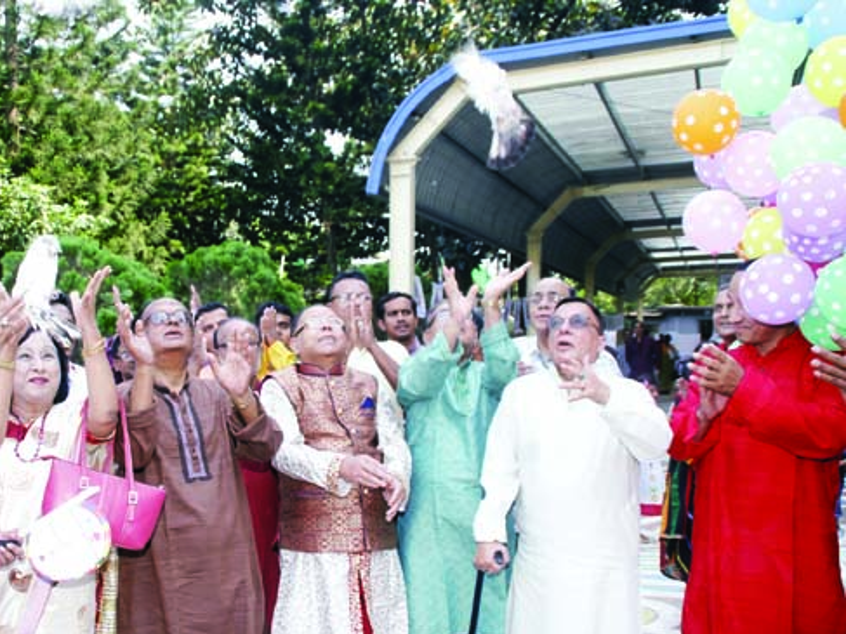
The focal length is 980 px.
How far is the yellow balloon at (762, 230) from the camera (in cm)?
382.8
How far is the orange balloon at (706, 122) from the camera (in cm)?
414.8
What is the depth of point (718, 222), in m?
4.156
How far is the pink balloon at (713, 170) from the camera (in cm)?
431.2
